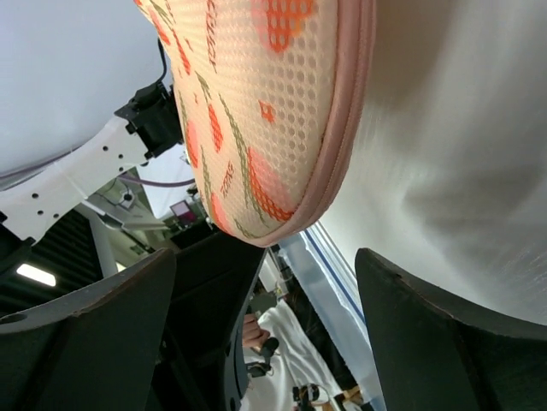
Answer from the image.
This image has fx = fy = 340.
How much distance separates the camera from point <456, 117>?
9.7cm.
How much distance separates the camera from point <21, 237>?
40.6cm.
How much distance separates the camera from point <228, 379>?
19.2cm.
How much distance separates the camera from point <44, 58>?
66.2cm.
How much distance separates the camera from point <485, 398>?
6.4cm.
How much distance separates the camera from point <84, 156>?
42.9cm.
